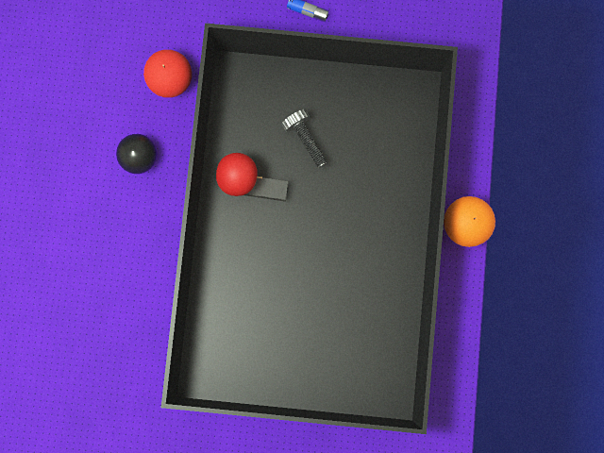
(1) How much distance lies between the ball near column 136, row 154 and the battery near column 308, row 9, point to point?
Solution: ~38 cm.
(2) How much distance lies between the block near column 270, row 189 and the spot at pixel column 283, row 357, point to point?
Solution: ~28 cm.
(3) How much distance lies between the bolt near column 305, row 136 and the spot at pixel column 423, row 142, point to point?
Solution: ~20 cm.
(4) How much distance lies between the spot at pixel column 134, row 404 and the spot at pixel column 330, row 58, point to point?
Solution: ~66 cm.
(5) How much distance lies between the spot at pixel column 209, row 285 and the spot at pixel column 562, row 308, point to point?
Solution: ~122 cm.
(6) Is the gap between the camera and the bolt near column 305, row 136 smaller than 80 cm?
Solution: No.
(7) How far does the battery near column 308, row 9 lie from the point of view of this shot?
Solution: ~145 cm.
